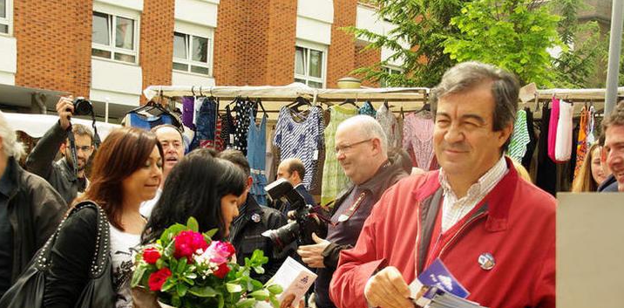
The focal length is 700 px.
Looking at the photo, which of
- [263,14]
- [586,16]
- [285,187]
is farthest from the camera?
[586,16]

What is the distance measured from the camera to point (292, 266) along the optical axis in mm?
2988

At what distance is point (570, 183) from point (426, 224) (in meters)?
5.29

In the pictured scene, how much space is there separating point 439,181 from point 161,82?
54.0 ft

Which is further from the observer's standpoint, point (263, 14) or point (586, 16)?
point (586, 16)

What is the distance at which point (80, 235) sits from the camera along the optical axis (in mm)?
2442

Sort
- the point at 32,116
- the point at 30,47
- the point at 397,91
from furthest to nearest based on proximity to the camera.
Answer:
the point at 30,47
the point at 32,116
the point at 397,91

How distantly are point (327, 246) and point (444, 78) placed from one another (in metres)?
1.42

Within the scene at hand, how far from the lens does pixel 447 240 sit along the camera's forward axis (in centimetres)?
207

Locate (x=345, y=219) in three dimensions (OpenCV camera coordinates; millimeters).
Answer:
(173, 338, 3597)

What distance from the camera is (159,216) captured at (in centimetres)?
263

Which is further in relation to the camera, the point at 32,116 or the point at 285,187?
the point at 32,116

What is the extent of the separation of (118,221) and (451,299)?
4.71 ft

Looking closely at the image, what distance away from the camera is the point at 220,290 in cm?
222

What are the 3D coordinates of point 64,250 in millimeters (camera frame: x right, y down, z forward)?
(-863, 338, 2421)

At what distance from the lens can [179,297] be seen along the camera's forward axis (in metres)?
2.18

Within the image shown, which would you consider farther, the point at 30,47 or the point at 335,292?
the point at 30,47

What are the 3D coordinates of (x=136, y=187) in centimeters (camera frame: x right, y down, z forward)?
(-71, 13, 280)

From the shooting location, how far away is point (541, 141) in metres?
6.93

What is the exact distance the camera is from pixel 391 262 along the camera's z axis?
2.22 m

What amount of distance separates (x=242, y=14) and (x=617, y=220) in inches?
764

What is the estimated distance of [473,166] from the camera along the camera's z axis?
2.11 m

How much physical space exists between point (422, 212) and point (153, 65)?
16440mm
